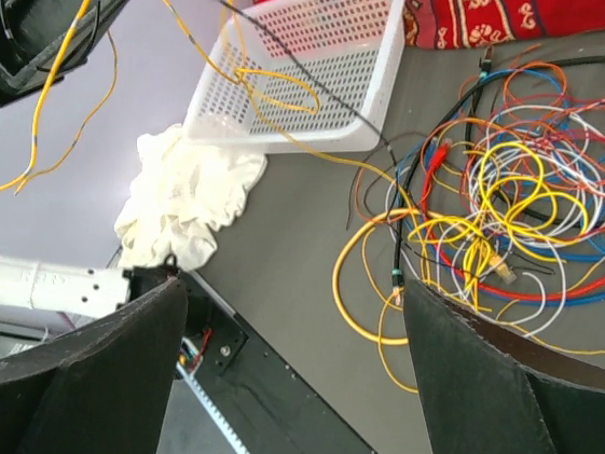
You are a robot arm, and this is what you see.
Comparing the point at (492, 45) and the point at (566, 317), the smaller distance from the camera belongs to the point at (566, 317).
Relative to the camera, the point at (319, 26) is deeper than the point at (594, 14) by 0.22 m.
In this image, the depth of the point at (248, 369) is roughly 0.58 m.
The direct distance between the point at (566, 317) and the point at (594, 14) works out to 0.34 m.
